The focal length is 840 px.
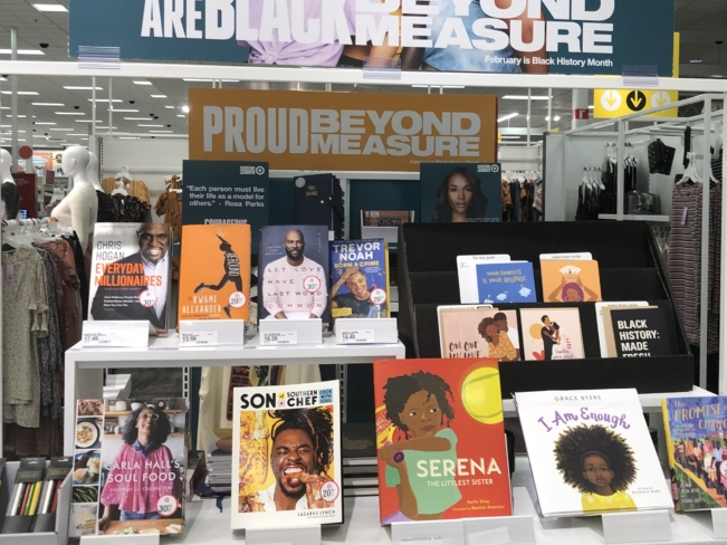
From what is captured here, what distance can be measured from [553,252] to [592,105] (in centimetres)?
611

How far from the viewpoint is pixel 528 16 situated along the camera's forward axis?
218cm

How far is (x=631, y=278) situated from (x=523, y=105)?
54.3ft

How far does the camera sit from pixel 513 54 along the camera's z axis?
2.17m

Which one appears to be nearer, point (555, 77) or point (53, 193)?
point (555, 77)

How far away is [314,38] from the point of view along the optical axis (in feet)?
6.98

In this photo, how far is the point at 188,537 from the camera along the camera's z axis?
177 cm

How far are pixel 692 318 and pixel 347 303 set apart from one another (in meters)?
3.06

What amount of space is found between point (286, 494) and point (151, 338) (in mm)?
479

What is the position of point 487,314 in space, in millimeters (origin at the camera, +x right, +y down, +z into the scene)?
(294, 99, 1989)

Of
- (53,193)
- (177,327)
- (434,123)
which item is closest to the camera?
(177,327)

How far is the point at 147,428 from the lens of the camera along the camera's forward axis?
1763 mm

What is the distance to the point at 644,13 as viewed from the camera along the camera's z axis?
222cm

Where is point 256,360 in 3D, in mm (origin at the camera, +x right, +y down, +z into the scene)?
(-234, 192, 1888)

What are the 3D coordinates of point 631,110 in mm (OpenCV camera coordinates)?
(2354, -1427, 7240)

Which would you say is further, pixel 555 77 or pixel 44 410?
pixel 44 410

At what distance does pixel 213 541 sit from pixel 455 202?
1.58 m

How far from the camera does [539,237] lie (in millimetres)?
2245

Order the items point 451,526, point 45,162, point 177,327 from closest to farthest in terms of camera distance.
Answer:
point 451,526
point 177,327
point 45,162

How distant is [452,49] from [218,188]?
81cm

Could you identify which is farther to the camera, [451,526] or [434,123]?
[434,123]

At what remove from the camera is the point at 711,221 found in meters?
4.22

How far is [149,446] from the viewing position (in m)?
1.76
